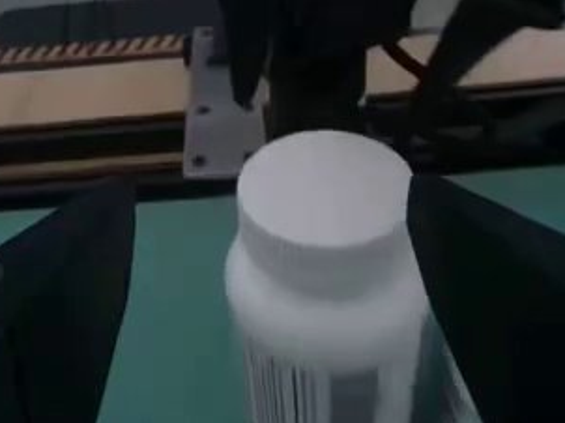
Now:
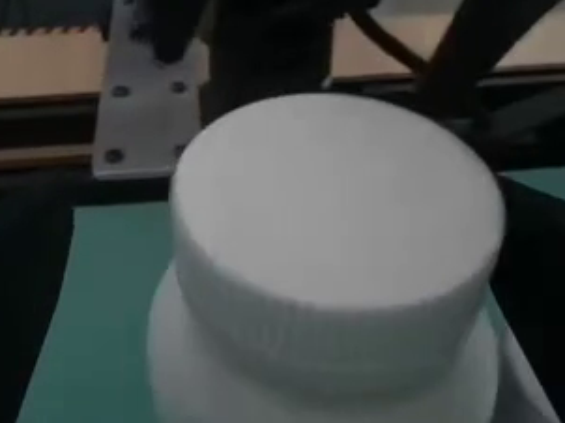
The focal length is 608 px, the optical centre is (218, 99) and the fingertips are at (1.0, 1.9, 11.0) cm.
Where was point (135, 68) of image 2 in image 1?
[213, 91]
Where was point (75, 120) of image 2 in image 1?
[170, 133]
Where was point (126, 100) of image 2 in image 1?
[206, 117]
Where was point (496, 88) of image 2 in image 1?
[501, 101]
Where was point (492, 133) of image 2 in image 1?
[499, 138]
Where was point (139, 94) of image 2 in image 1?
[217, 112]
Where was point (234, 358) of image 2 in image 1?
[276, 274]
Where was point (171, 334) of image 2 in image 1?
[242, 266]
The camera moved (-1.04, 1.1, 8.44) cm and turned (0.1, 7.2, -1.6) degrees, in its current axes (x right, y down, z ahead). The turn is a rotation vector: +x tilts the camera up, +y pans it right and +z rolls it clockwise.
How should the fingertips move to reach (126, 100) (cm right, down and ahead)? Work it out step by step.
Same point in image 1: (206, 117)
Lens distortion: small
With the camera's turn undone = (206, 117) rotated by (-0.1, -7.2, 1.6) degrees = (128, 117)
Parallax in y = 117 - 100 = 17 px
Pixels from centre = 117 - 99 = 18 px
Depth = (focal length * move down - pixels from centre * move ahead) / parallax = (608 * 1.1 - 18 * 8.44) / 17 = (668.8 - 151.92) / 17 = 516.88 / 17 = 30.4 cm
Right of the camera = (x - centre x) * depth / focal length = (126 - 218) * 30.4 / 608 = -4.6 cm
Down from the camera = (y - centre y) * depth / focal length = (100 - 99) * 30.4 / 608 = 0.0 cm
From the fingertips = (right, down, depth) - fingertips = (-4.6, 0.0, 30.4) - (1.0, 1.9, 11.0) = (-5.6, -1.9, 19.4) cm
Is that point where the fingertips would close? no
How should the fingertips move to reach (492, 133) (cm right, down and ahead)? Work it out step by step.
Same point in image 1: (499, 138)
Lens distortion: small
With the camera's turn undone = (499, 138) rotated by (-0.1, -7.2, 1.6) degrees = (410, 144)
Parallax in x = 410 - 492 = -82 px
Pixels from centre = 410 - 218 = 192 px
Depth = (focal length * move right - pixels from centre * move ahead) / parallax = (608 * (-1.04) - 192 * 8.44) / (-82) = (-632.32 - 1620.48) / (-82) = -2252.8 / (-82) = 27.5 cm
Right of the camera ~ 12.5 cm
Down from the camera ~ 1.6 cm
From the fingertips = (right, down, depth) - fingertips = (12.5, 1.6, 27.5) - (1.0, 1.9, 11.0) = (11.5, -0.3, 16.5) cm
Is that point where the fingertips would close? no
